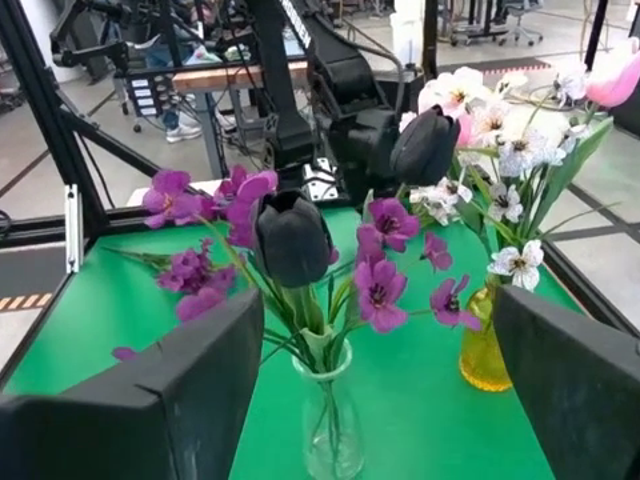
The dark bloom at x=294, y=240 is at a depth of 17.3 centimetres.
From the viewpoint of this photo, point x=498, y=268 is 26.2 centimetres away.
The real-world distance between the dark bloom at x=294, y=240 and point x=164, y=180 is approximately 9.4 centimetres.
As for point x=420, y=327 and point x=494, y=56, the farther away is point x=494, y=56.
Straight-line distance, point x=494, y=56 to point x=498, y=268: 524.7 centimetres.
